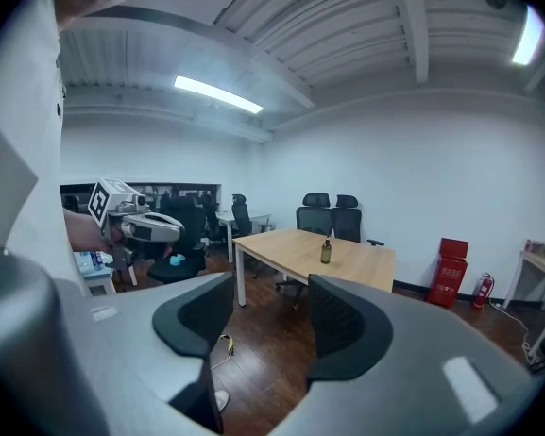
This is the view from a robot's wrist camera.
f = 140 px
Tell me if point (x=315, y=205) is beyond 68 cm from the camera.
yes
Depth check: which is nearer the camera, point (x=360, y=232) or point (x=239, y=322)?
point (x=239, y=322)
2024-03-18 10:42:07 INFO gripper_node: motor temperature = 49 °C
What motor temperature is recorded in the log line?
The recorded motor temperature is 49 °C.
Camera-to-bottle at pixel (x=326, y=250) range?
77 cm
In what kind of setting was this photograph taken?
The photograph was taken in an indoor office or workroom with white walls and a dark wood-look floor.
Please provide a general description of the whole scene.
The image shows a wide-angle view of a white-walled room containing a light wooden table surrounded by black office chairs, with the gripper's dark jaws in the foreground. A hand on the left holds a device bearing a black-and-white square marker, while red safety equipment stands against the wall on the right. Bright strip lights illuminate the room from a white ceiling with exposed beams.
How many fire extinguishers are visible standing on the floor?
One fire extinguisher
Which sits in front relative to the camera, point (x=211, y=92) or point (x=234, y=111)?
point (x=211, y=92)
